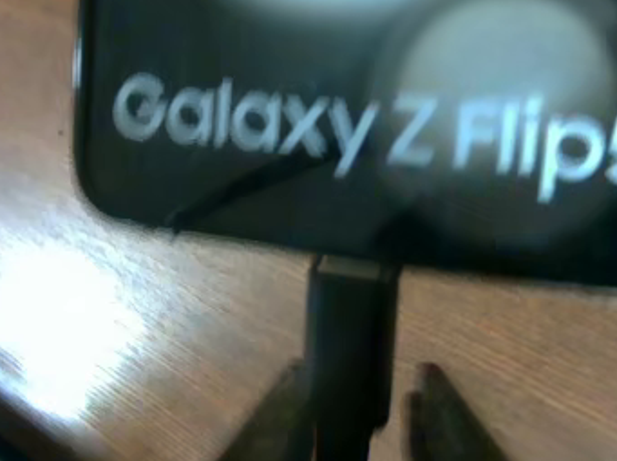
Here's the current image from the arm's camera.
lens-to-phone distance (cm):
6
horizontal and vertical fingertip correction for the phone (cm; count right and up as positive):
0, 6
